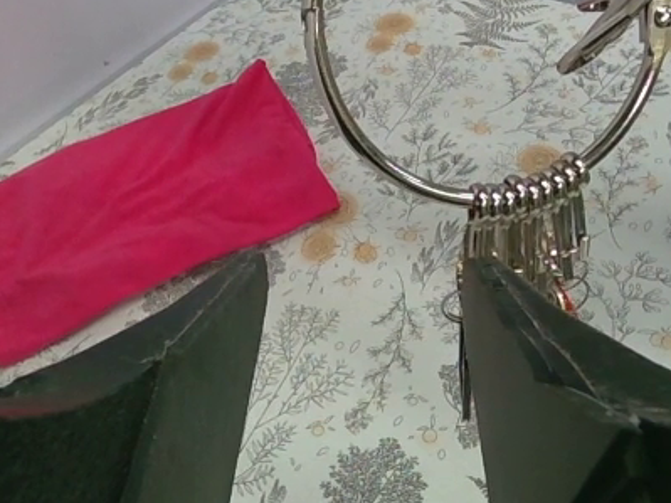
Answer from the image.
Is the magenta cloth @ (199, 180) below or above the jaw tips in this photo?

above

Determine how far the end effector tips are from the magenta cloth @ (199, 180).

0.448 metres

